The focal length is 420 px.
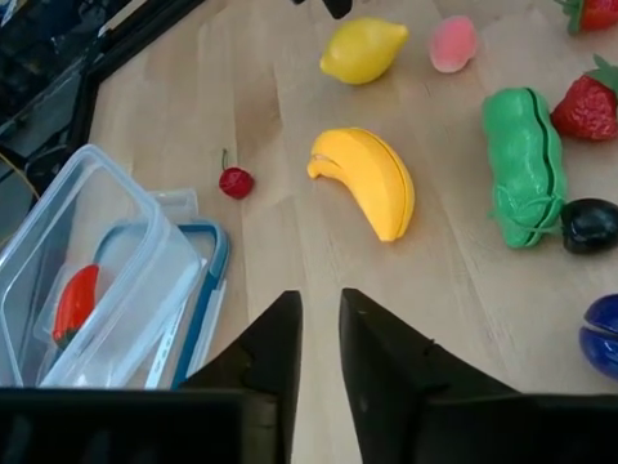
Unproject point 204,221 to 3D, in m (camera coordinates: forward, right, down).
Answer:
(0.330, -0.084, -0.009)

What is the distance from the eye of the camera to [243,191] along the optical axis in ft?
1.07

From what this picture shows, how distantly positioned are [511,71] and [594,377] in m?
0.18

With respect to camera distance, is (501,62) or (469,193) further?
(501,62)

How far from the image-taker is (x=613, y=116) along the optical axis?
19.7 centimetres

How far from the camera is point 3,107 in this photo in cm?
320.6

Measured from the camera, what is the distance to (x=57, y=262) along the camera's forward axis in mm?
378

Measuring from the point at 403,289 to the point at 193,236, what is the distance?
7.11 inches

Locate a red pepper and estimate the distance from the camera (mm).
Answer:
[74, 303], 333 mm

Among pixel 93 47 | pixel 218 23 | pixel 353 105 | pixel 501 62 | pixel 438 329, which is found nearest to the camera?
pixel 438 329

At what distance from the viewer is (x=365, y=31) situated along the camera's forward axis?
28.5 centimetres

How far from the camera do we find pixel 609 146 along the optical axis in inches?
8.33

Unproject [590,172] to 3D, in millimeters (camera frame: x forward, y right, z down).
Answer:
(211, 137, -29)

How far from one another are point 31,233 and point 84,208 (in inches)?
3.20

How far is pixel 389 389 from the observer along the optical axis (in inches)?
2.71

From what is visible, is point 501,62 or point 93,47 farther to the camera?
point 93,47

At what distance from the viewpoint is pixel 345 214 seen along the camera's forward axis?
0.900 feet

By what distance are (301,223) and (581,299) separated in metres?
0.16
